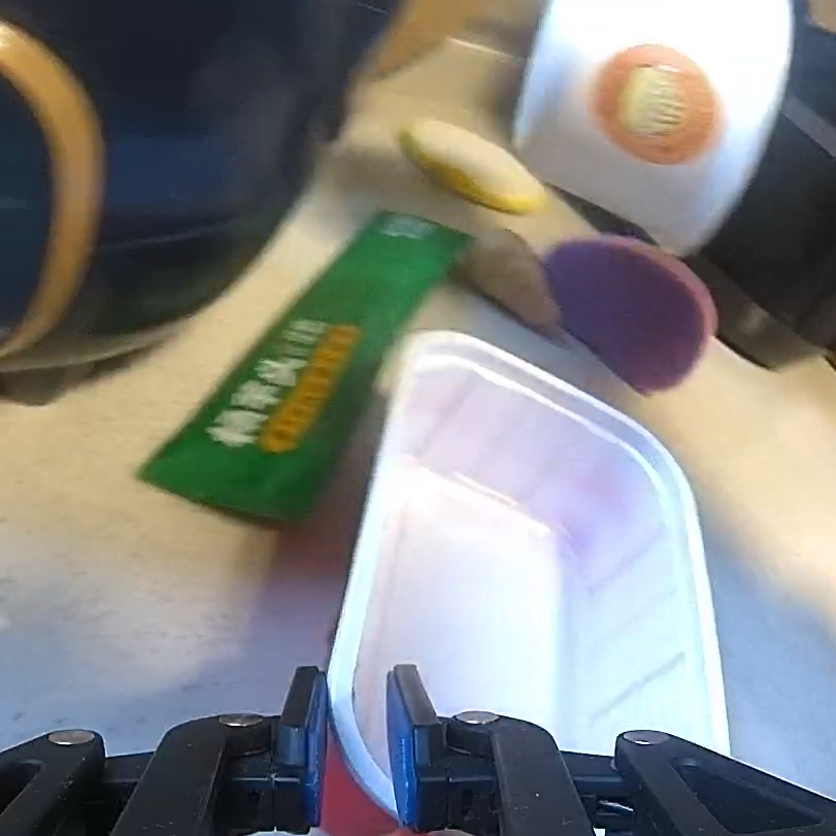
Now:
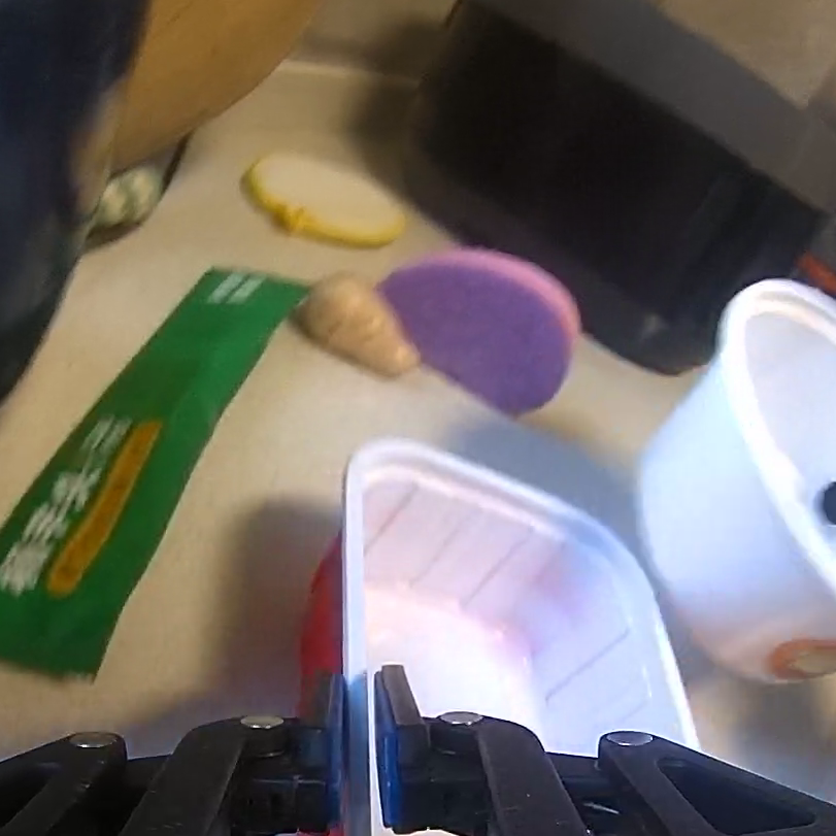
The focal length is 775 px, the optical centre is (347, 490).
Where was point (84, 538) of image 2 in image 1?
[293, 410]
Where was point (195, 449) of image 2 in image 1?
[383, 355]
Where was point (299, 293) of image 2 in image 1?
[461, 242]
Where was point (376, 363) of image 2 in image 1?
[524, 314]
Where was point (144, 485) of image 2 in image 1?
[344, 375]
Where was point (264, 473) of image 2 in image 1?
hidden
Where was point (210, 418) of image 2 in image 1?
[396, 331]
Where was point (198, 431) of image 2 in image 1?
[386, 340]
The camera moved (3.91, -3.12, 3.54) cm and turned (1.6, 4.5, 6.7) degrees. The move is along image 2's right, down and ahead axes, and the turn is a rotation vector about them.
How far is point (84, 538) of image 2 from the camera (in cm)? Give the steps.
Match in image 1: (293, 410)
Lens distortion: too large to triangulate
Estimated depth: about 23.2 cm
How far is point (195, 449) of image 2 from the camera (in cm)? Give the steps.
Match in image 1: (383, 355)
Lens distortion: small
Without the rotation = (383, 355) rotated by (-1.6, -4.5, -6.7) degrees = (308, 377)
Parallax in x = 308 - 195 = 113 px
Pixels from centre = 308 - 347 = -39 px
Depth = (focal length * move right - pixels from centre * move ahead) / parallax = (775 * 3.91 - (-39) * 3.54) / 113 = (3030.25 - (-138.06)) / 113 = 3168.31 / 113 = 28.0 cm
